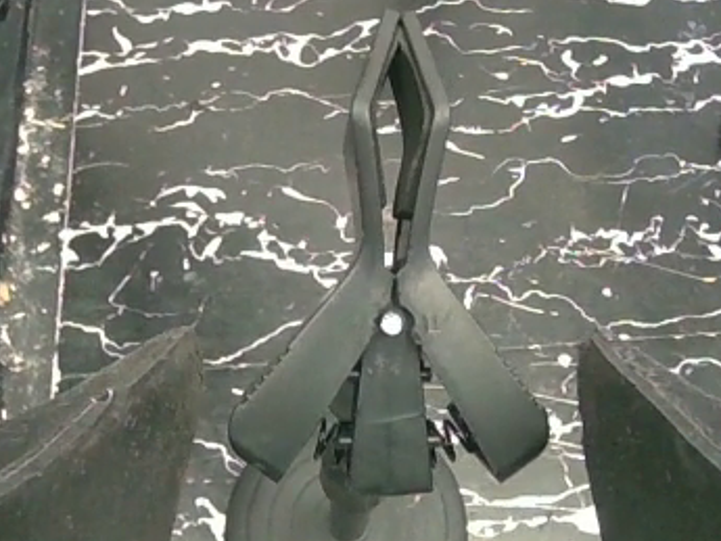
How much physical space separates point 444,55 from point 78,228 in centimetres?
24.3

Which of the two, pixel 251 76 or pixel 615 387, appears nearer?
pixel 615 387

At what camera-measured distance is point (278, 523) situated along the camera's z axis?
0.381 meters

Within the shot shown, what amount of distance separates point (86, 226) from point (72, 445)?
37.3cm

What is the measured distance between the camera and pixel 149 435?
0.398 ft

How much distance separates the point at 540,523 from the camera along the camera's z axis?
0.387 m

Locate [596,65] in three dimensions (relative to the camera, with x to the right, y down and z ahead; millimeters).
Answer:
(152, -132, 516)

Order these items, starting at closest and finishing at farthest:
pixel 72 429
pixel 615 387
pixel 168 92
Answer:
pixel 72 429 < pixel 615 387 < pixel 168 92

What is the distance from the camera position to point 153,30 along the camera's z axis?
50.9cm

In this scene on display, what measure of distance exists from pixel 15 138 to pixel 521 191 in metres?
0.292

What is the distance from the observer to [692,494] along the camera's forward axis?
9.3 cm

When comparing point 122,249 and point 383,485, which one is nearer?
point 383,485

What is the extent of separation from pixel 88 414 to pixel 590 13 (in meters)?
0.509

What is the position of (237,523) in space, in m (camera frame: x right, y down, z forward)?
(-0.056, 0.115, 0.379)

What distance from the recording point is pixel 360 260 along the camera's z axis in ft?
0.432

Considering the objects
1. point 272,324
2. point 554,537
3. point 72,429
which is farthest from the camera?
point 272,324

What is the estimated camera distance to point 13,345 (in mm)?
419

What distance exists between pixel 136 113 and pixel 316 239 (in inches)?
5.26

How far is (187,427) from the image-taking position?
5.74 inches

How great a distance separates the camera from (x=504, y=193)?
1.538 ft

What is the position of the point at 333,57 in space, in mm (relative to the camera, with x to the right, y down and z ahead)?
(-17, -133, 507)

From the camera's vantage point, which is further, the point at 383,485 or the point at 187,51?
the point at 187,51

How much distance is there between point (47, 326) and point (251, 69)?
19.3 centimetres
